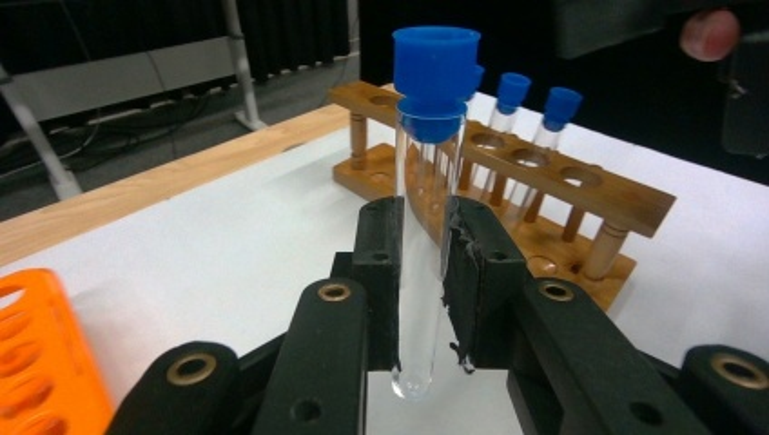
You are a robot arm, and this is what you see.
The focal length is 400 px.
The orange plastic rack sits 15 cm from the camera.
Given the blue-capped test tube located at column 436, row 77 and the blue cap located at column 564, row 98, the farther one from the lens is the blue cap.
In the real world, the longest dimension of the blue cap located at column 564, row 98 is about 2 cm.
